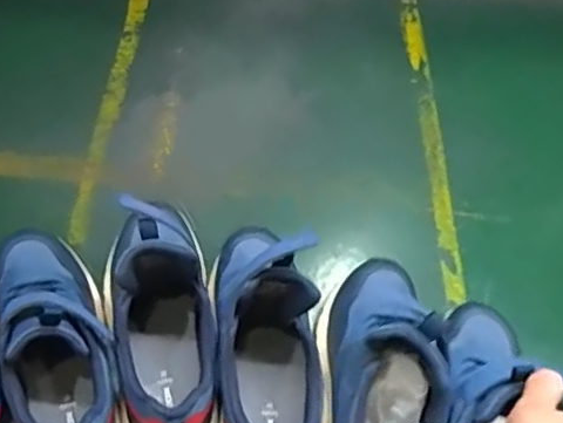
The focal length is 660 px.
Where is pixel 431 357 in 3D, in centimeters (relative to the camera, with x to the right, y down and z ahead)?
(9.8, 9.7, 47.1)

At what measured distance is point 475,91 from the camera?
0.813 m

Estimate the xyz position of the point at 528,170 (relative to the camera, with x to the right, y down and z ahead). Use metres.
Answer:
(0.268, -0.048, 0.765)

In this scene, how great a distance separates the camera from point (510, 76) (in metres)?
0.837

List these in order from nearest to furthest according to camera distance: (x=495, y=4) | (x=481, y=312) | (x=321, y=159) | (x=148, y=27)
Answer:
(x=481, y=312), (x=321, y=159), (x=148, y=27), (x=495, y=4)

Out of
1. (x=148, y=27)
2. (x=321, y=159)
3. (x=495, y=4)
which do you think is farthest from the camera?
(x=495, y=4)

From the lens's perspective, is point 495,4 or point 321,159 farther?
point 495,4

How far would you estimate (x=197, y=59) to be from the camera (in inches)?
29.91

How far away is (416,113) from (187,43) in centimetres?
27.6

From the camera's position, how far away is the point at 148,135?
678 mm

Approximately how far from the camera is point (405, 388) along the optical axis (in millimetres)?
496

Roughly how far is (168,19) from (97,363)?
19.04 inches

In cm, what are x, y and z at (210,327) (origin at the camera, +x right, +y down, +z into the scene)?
(-5.3, 8.4, 49.1)

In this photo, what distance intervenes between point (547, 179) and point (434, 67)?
0.183 metres

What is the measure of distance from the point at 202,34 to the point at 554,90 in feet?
1.406

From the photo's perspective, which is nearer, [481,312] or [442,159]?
[481,312]

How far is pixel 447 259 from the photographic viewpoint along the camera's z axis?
65.3 centimetres

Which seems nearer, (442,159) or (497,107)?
(442,159)

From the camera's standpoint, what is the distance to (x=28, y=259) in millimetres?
540

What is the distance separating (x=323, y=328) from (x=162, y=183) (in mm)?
210

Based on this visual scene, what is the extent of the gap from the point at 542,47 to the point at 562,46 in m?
0.026

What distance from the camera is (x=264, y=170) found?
67.7cm

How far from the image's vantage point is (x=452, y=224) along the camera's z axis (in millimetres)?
676
